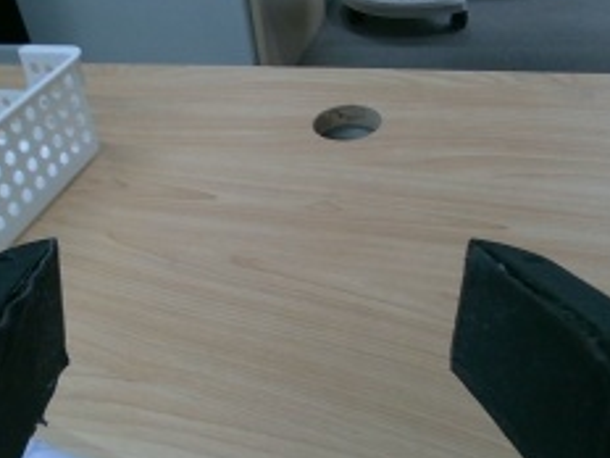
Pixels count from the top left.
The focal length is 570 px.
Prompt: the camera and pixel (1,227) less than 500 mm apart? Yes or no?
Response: Yes.

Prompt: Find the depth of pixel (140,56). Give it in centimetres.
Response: 158.2 cm.

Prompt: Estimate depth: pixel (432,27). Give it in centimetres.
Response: 186.6 cm.

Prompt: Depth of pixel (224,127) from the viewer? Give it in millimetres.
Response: 448 mm.

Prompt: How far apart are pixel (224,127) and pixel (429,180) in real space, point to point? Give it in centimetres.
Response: 16.5 cm.

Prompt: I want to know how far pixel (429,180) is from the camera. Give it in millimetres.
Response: 374 mm.

